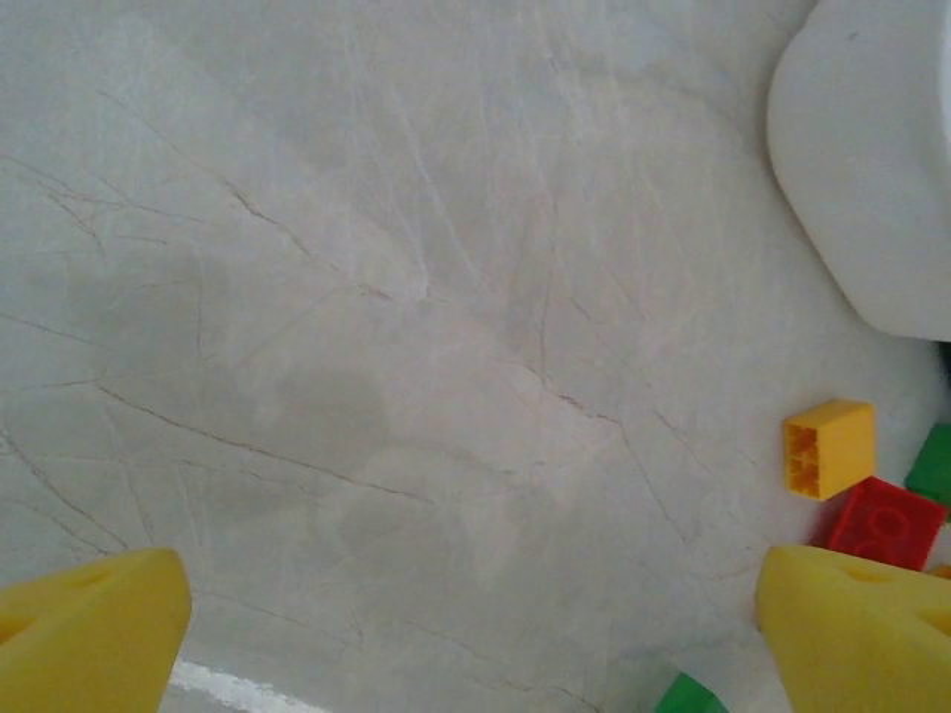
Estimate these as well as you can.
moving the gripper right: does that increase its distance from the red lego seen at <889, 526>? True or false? False.
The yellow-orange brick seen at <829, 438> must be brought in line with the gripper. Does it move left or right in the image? left
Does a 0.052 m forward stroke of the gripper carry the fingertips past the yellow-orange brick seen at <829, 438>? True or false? False.
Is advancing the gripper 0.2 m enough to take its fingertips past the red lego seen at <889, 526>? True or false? True.
